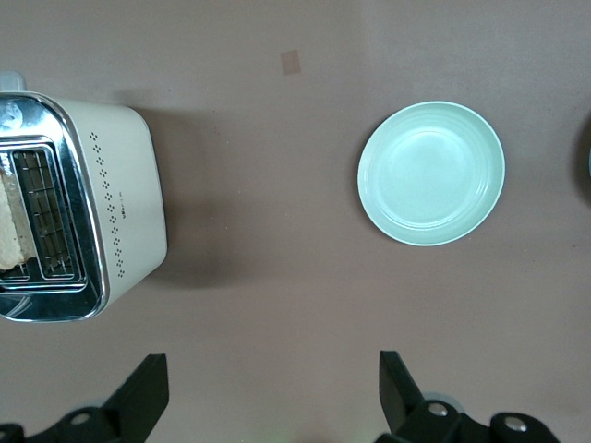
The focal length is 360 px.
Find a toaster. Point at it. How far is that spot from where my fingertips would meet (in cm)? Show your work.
Where the fingertips would meet: at (275, 360), depth ≈ 16.4 cm
Toaster: at (111, 203), depth ≈ 40.4 cm
Forward = object depth - fingertip depth = 40.4 - 16.4 = 24.0 cm
Right of the fingertips ≈ -20.2 cm
Down from the fingertips ≈ -8.7 cm
Straight-line distance = sqrt(forward^2 + right^2 + down^2) = sqrt(24.0^2 + (-20.2)^2 + (-8.7)^2) = 32.6 cm
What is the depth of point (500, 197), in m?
0.514
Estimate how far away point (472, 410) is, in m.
0.604
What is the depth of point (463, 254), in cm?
53.8
